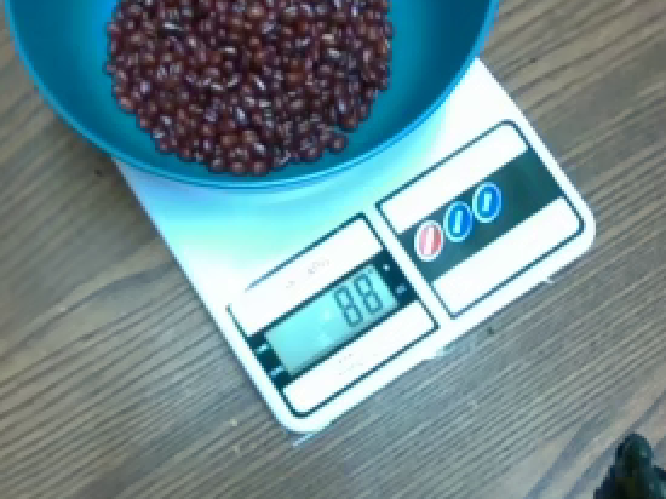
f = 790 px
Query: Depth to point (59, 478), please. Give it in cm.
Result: Roughly 31.7 centimetres.
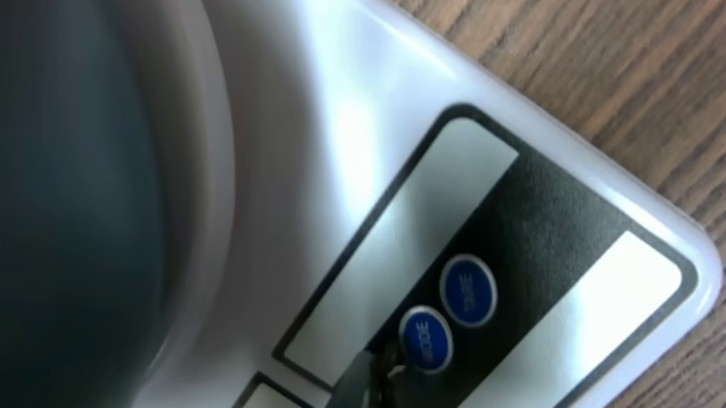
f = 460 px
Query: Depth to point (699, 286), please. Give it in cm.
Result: Roughly 7.9 centimetres.
